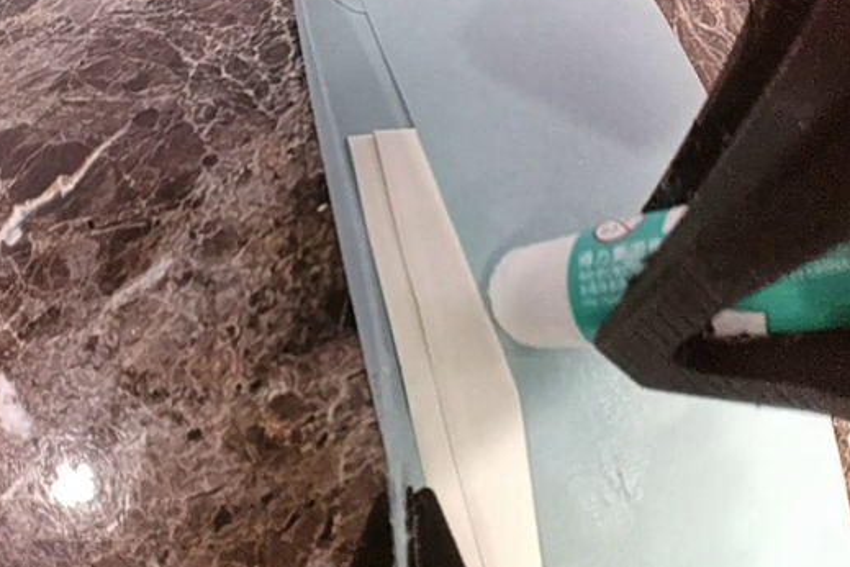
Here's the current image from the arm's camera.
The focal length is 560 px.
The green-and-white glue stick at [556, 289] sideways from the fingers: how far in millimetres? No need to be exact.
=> Probably 26 millimetres to the right.
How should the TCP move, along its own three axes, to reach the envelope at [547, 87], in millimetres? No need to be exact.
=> It's 36 millimetres to the right, 60 millimetres up and 76 millimetres forward in the gripper's frame.
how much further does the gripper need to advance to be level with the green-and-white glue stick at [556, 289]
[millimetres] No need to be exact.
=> 19 millimetres more.
